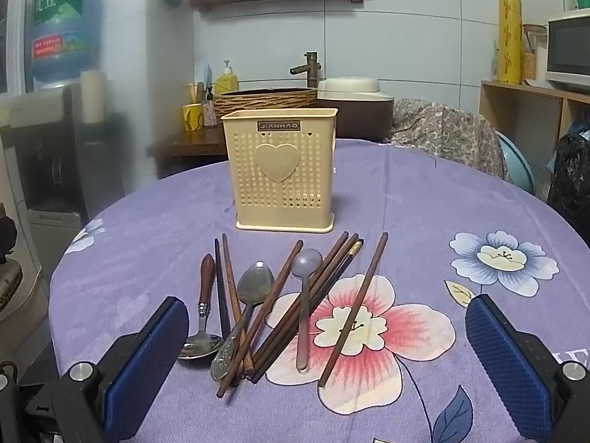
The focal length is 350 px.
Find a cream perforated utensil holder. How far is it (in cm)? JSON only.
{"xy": [281, 169], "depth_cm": 42.8}
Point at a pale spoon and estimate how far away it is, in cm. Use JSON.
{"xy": [304, 304], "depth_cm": 30.8}
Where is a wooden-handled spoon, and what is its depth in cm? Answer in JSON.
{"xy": [202, 313], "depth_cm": 29.9}
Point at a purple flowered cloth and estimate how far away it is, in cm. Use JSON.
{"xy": [437, 197], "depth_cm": 56.0}
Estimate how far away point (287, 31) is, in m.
1.34
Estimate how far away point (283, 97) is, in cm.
103.6
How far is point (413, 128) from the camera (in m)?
1.04
